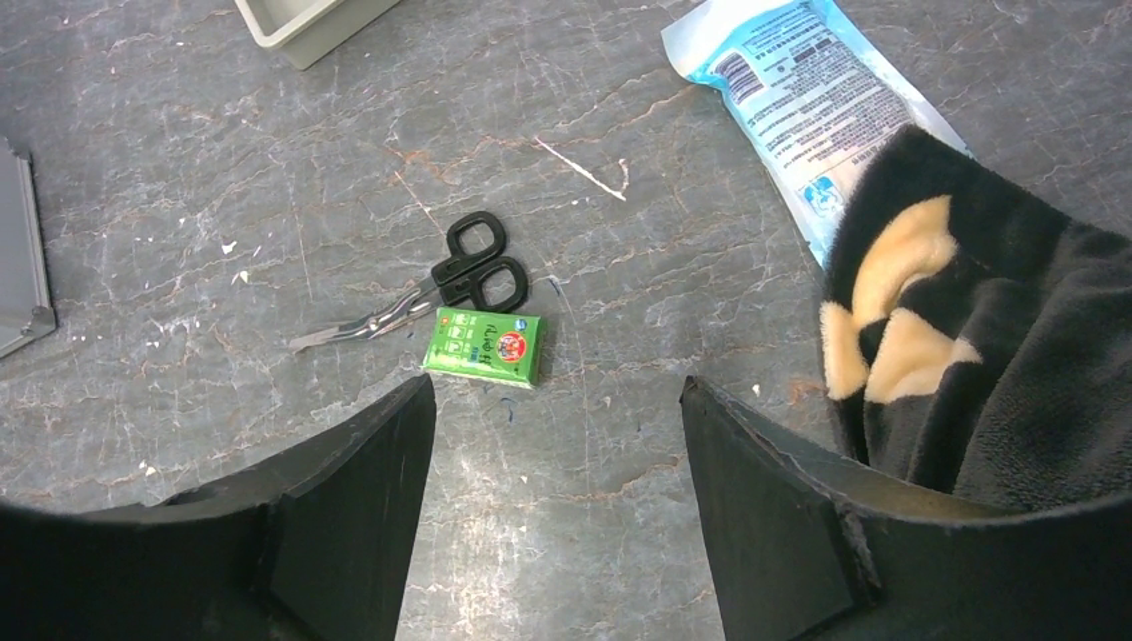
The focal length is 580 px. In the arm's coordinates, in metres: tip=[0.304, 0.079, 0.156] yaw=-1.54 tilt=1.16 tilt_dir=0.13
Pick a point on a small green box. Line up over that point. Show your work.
Small green box: at (485, 343)
Spot straight below the gripper: (625, 431)
Error right in the picture: about -0.068 m
Error up in the picture: about 0.043 m
Picture right, in the arm's axes = (cos(yaw), sin(yaw)) = (cos(-1.54), sin(-1.54)) = (0.031, -1.000)
Picture up, in the arm's axes = (-sin(yaw), cos(yaw)) = (1.000, 0.031)
Move = error right * picture right + error up * picture up = -0.068 * (0.031, -1.000) + 0.043 * (1.000, 0.031) = (0.041, 0.069) m
Target = tip + move = (0.304, 0.079) + (0.041, 0.069) = (0.345, 0.148) m
Length of the move = sqrt(0.041^2 + 0.069^2) = 0.080 m
Lined up already (within 0.02 m)? 0.080 >= 0.02, so no
